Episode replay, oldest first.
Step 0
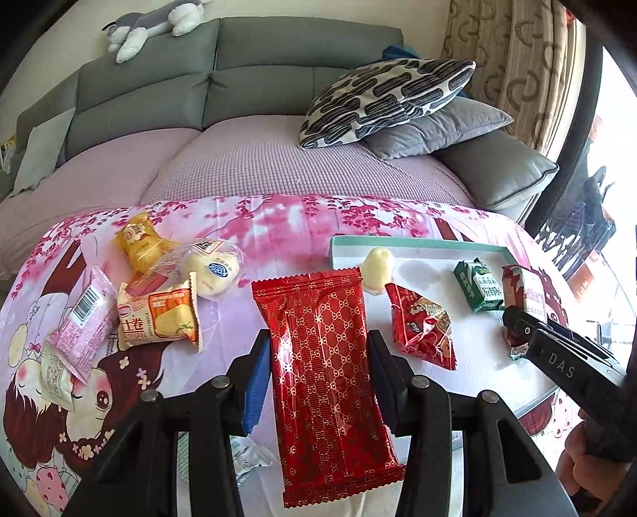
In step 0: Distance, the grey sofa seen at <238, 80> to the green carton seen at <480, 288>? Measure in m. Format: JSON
{"answer_m": 0.947}
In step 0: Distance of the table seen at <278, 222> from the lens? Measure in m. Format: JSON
{"answer_m": 0.313}
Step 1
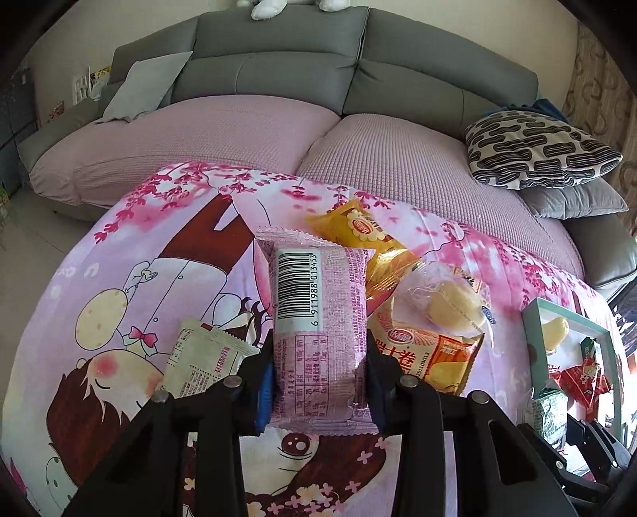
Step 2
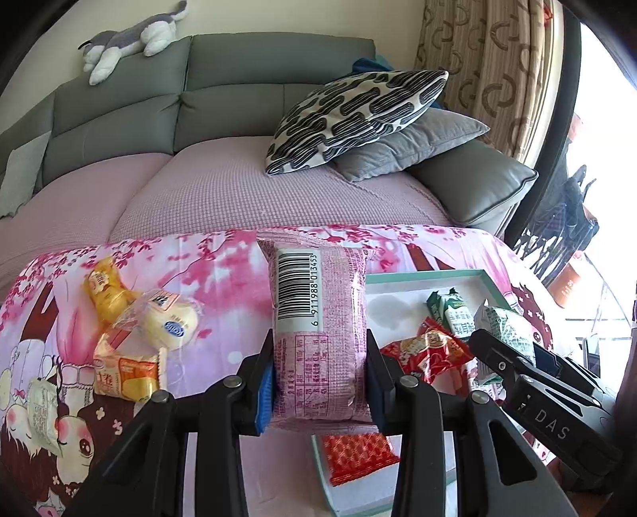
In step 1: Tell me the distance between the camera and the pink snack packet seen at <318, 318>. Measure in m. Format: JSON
{"answer_m": 0.097}
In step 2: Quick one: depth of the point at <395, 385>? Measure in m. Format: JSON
{"answer_m": 0.076}
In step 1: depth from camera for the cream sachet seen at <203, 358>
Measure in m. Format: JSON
{"answer_m": 0.147}
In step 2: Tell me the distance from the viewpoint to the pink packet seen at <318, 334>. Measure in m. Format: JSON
{"answer_m": 0.095}
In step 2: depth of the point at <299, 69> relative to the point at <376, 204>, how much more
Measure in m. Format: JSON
{"answer_m": 0.231}
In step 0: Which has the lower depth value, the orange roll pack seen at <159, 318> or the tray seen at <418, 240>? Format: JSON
{"answer": "orange roll pack"}
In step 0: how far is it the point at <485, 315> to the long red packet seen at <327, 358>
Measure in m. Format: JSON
{"answer_m": 0.245}
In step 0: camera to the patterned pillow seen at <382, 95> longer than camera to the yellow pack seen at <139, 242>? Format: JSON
{"answer": true}
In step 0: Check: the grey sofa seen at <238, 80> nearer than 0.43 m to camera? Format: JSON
{"answer": false}
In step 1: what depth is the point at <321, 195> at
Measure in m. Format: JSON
{"answer_m": 0.306}
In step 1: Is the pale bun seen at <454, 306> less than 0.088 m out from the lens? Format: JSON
{"answer": false}
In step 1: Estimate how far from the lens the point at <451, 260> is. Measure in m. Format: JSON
{"answer_m": 0.261}
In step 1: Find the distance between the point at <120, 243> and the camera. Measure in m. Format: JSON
{"answer_m": 0.204}
